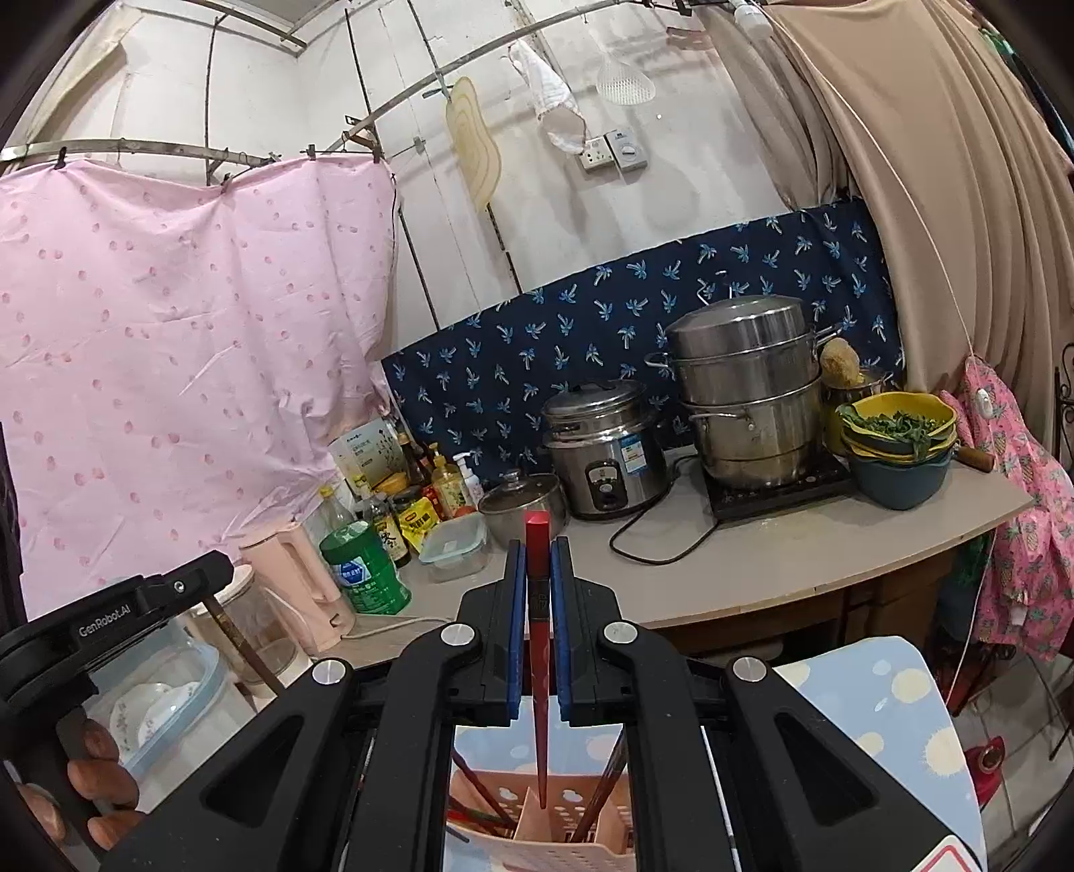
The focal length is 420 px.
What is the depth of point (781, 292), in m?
0.851
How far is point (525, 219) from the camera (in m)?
1.046
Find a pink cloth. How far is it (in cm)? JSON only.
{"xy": [243, 346], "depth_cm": 74.4}
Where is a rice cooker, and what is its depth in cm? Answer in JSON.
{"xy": [609, 464], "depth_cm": 81.2}
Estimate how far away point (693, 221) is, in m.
0.938
